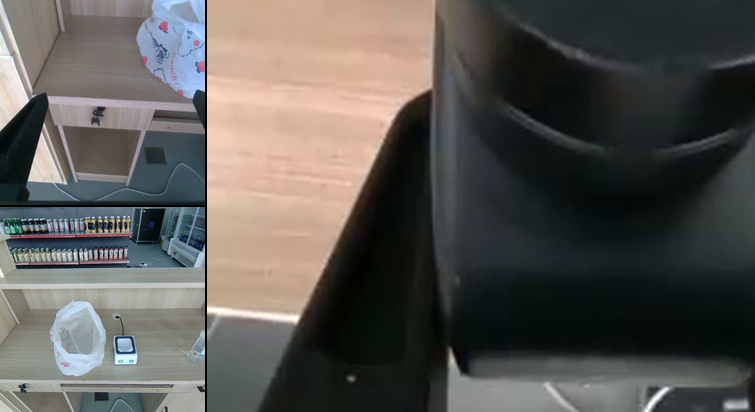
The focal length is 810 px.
Give the 3D distance separating pixel [250, 291] and pixel [280, 90]. Report lengths in centimetres. Format: JSON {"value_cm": 12.2}
Estimate the real-world distance between pixel [245, 6] and pixel [265, 132]. Report lengths in centimetres. Format: JSON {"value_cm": 8.4}
Pixel [280, 90] is less than 30 cm from camera, true? Format: JSON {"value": false}
Please report the distance between the lens and pixel [307, 95]. Report lengths in centimetres. Format: JSON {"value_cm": 49.6}
